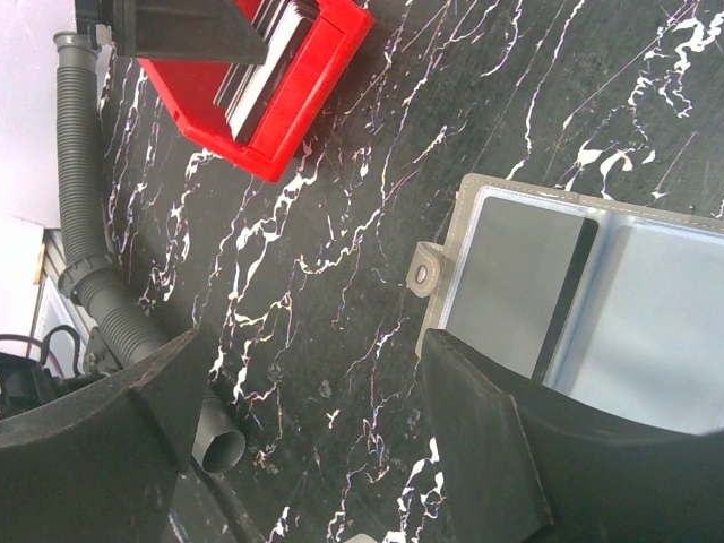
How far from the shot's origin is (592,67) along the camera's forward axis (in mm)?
230

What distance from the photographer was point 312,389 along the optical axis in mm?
339

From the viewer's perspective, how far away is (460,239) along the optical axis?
0.26 metres

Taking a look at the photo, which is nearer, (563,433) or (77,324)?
(563,433)

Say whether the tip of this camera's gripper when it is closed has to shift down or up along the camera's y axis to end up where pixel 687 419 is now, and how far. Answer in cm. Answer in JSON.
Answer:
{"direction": "down", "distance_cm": 3.5}

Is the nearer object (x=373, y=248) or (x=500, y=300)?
(x=500, y=300)

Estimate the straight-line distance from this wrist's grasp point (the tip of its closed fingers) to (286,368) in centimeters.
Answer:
21.8

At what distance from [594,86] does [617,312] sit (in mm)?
102

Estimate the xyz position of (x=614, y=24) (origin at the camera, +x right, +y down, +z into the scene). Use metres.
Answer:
(0.111, -0.109, 0.225)

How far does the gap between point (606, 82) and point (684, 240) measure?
3.13 inches

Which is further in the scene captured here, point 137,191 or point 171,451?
point 137,191

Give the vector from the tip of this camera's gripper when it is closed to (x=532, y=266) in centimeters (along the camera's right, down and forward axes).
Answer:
(9.2, -2.3, 8.4)

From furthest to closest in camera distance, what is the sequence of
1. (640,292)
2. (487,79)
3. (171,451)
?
(487,79)
(640,292)
(171,451)

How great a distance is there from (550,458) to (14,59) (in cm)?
71.4

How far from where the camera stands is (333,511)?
325 millimetres

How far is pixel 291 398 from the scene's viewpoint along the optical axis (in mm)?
354

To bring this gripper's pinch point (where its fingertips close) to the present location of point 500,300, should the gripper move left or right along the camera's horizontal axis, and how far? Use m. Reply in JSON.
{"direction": "right", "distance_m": 0.081}

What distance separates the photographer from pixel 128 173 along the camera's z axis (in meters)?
0.53

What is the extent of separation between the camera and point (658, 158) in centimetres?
21.4

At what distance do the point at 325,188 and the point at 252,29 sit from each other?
4.21 inches

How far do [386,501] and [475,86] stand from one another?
245 mm

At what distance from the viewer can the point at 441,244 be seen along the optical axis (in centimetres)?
27.8

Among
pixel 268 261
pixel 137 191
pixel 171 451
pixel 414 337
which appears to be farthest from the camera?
pixel 137 191

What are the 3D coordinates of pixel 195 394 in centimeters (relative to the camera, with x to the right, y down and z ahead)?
(-4.5, 3.3, 12.8)

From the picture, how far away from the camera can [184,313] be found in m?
0.45

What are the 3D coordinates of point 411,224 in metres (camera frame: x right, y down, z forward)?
(0.028, -0.027, 0.290)

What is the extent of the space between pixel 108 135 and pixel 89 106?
0.04 m
